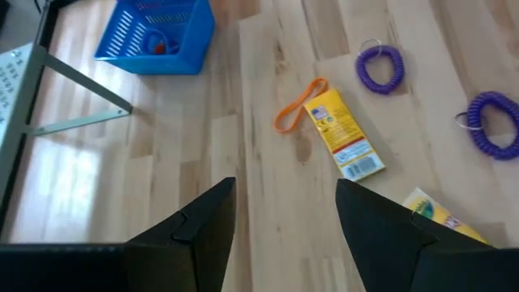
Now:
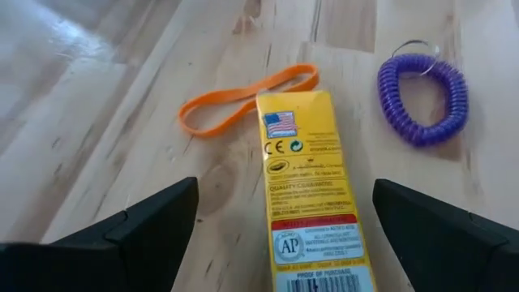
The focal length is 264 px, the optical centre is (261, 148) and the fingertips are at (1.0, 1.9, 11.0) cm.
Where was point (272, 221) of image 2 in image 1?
[332, 151]
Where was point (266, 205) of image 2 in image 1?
[327, 146]
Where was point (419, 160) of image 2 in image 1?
[388, 100]
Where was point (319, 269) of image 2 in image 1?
[356, 160]
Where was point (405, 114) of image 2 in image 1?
[373, 82]
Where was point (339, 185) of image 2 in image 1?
[353, 127]
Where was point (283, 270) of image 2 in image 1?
[343, 166]
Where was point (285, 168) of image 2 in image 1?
[328, 129]
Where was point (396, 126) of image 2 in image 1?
[372, 89]
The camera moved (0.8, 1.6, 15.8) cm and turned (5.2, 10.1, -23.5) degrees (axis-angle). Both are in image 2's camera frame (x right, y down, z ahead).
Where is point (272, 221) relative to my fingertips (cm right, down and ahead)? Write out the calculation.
Match in image 1: (332, 151)
Lens distortion: small
With the camera's turn undone = (332, 151) rotated by (-5.2, -10.1, 23.5) degrees = (274, 192)
Shift in y = 192 - 221 = -29 px
Pixels from centre = 192 - 148 = 44 px
Depth = (focal length × move down - pixels from centre × move ahead) / shift = (264 × 1.6 - 44 × 15.8) / (-29) = (422.4 - 695.2) / (-29) = -272.8 / (-29) = 9.4 cm
Right of the camera = (x - centre x) × depth / focal length = (272 - 261) × 9.4 / 264 = 0.4 cm
Down from the camera = (y - centre y) × depth / focal length = (221 - 148) × 9.4 / 264 = 2.6 cm
Offset = (right, down, depth) - fingertips = (0.4, 2.6, 9.4) - (1.0, 1.9, 11.0) = (-0.6, 0.7, -1.6) cm
Would closing now pinch that exact spot? yes
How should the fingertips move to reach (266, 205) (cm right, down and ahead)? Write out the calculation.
Match in image 1: (327, 146)
Lens distortion: small, but the shift is too small to rely on once the turn is undone
Estimated depth ≈ 10.5 cm
Right of the camera = (x - centre x) × depth / focal length = (266 - 261) × 10.5 / 264 = 0.2 cm
Down from the camera = (y - centre y) × depth / focal length = (205 - 148) × 10.5 / 264 = 2.3 cm
Offset = (right, down, depth) - fingertips = (0.2, 2.3, 10.5) - (1.0, 1.9, 11.0) = (-0.8, 0.4, -0.5) cm
Would closing now pinch that exact spot? yes
